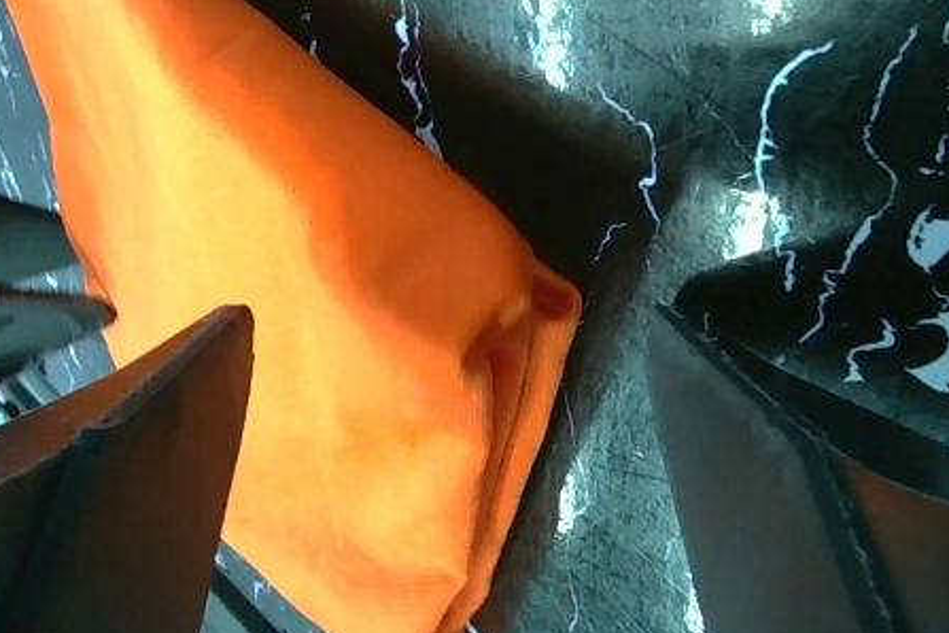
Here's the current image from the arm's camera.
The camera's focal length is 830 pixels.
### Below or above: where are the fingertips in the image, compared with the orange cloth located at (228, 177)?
below

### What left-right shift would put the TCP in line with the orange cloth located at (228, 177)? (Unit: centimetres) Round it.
left: 5 cm

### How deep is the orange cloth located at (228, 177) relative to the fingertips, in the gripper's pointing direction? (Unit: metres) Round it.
0.04 m

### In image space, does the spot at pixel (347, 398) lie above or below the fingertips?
below

